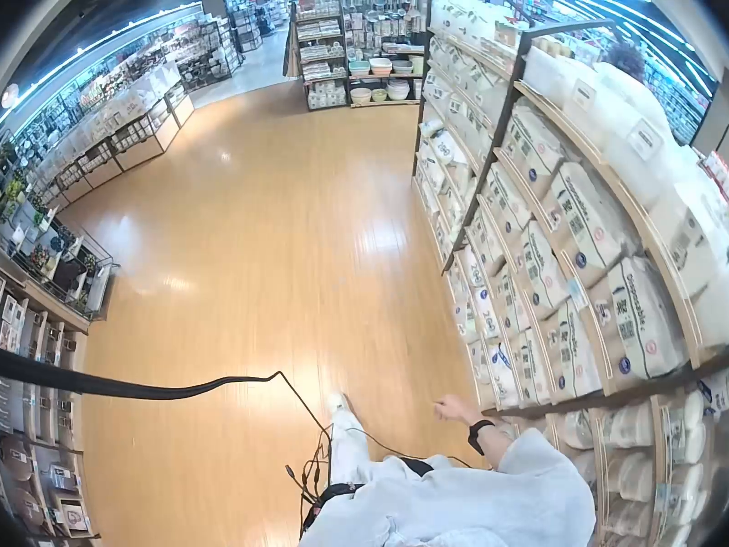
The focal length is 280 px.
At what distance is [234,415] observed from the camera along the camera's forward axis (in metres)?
1.39

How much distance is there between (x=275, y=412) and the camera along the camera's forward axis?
1442 millimetres

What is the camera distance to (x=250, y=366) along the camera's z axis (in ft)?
5.29

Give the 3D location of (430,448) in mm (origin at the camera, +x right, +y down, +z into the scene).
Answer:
(349, 934, 1268)

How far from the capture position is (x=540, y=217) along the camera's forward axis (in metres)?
0.68

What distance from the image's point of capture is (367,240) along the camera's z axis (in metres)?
1.97

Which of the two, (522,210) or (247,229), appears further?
(247,229)

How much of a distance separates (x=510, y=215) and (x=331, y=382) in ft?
4.00

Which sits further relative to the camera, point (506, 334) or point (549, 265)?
point (506, 334)

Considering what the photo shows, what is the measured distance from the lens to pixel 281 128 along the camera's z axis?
2631mm

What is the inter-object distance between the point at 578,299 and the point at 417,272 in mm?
1282

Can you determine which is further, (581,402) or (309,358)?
(309,358)

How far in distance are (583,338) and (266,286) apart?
1.74m

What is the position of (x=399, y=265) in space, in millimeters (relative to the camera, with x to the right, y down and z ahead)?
(229, -53, 1851)

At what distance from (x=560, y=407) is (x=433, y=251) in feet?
4.56

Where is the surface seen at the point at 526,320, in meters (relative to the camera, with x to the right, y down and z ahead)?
(0.548, 0.158, 0.831)

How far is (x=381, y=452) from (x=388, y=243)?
132.4 centimetres

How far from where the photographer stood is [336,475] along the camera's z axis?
2.141ft

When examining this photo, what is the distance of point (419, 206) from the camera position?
6.798 feet

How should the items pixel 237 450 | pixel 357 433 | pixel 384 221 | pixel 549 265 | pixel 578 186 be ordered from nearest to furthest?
pixel 578 186 → pixel 549 265 → pixel 357 433 → pixel 237 450 → pixel 384 221

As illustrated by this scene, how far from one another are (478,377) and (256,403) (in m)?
1.25

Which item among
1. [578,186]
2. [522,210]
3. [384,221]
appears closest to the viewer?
[578,186]

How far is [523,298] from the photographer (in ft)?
2.73
